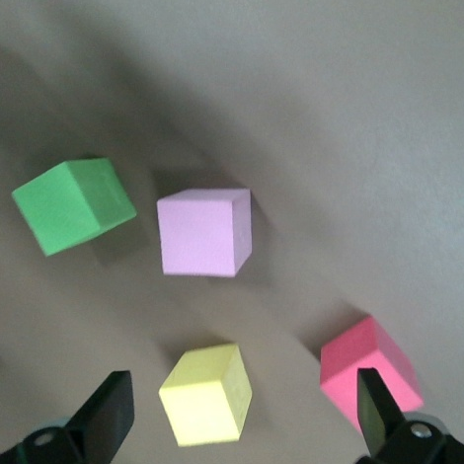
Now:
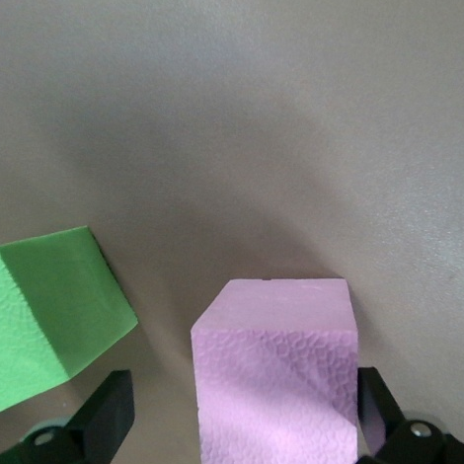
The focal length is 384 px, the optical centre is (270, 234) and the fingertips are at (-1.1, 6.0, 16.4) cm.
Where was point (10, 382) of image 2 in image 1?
[73, 230]
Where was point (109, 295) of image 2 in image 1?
[120, 197]
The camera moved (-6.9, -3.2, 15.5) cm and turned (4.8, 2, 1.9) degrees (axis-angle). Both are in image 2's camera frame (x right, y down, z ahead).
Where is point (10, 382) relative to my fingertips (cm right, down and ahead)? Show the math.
Match in image 1: (73, 230)
Lens distortion: small
With the camera's turn undone = (73, 230) rotated by (-4.8, -2, -1.9) degrees = (56, 269)
Disparity in y = 269 − 382 = -113 px
Pixels from centre = 269 − 234 = 35 px
Depth = (focal length × move down − pixels from centre × move ahead) ÷ disparity = (384 × (-3.2) − 35 × 15.5) ÷ (-113) = (-1228.8 − 542.5) ÷ (-113) = -1771.3 ÷ (-113) = 15.7 cm
Right of the camera ≈ -10.8 cm
Down from the camera ≈ 6.1 cm
From the fingertips = (right, down, depth) − fingertips = (-10.8, 6.1, 15.7) − (-1.1, 6.0, 16.4) = (-9.7, 0.1, -0.7) cm
Between the fingers? no
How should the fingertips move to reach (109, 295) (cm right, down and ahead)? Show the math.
Match in image 1: (120, 197)
Lens distortion: small
With the camera's turn undone = (120, 197) rotated by (-4.8, -2, -1.9) degrees = (104, 234)
Disparity in y = 234 − 295 = -61 px
Pixels from centre = 234 − 234 = 0 px
Depth = (focal length × move down − pixels from centre × move ahead) ÷ disparity = (384 × (-3.2) − 0 × 15.5) ÷ (-61) = (-1228.8 − 0) ÷ (-61) = -1228.8 ÷ (-61) = 20.1 cm
Right of the camera = (x − centre x) × depth ÷ focal length = (109 − 270) × 20.1 ÷ 384 = -8.4 cm
Down from the camera = (y − centre y) × depth ÷ focal length = (295 − 234) × 20.1 ÷ 384 = 3.2 cm
From the fingertips = (right, down, depth) − fingertips = (-8.4, 3.2, 20.1) − (-1.1, 6.0, 16.4) = (-7.3, -2.8, 3.7) cm
Between the fingers? no
